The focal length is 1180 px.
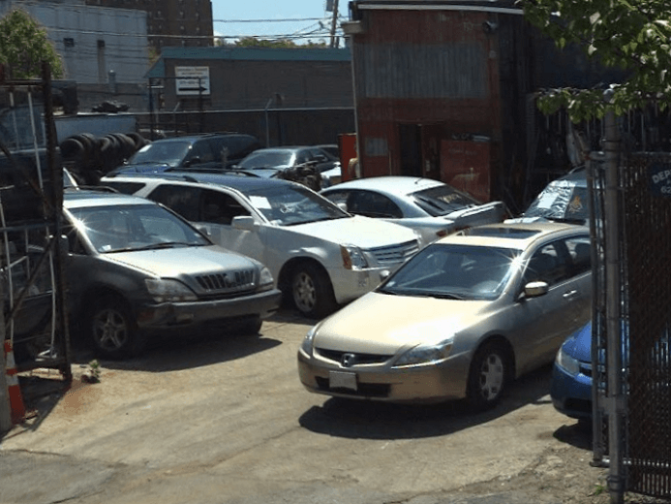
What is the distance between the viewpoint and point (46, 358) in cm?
1152

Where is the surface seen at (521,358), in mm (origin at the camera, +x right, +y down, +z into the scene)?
(1641, 936, 10443)

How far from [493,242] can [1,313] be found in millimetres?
4557

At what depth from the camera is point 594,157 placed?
693cm

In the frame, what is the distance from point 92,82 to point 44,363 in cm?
6848

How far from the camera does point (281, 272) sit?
48.5 feet

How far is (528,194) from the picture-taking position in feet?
72.8

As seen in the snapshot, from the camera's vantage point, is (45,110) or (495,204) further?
(495,204)

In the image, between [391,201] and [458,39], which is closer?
[391,201]

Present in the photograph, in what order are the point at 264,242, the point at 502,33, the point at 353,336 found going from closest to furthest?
1. the point at 353,336
2. the point at 264,242
3. the point at 502,33

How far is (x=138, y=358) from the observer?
41.5 ft

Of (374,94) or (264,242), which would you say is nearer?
(264,242)

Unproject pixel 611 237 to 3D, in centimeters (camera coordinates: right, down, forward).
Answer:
(160, -8, 688)

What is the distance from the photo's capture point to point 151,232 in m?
13.8

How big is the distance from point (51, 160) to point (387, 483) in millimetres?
4982

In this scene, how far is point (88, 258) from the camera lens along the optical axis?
12872mm

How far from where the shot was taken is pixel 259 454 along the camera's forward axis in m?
9.30

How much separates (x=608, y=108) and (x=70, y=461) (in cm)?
525

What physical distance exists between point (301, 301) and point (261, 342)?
141 centimetres

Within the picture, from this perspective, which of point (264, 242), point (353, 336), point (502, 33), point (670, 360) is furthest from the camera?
point (502, 33)

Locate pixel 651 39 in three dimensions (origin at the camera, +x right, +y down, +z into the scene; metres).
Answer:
(1.67, -1.13, 6.26)

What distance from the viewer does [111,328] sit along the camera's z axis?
12.6 meters

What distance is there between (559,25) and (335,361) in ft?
12.8
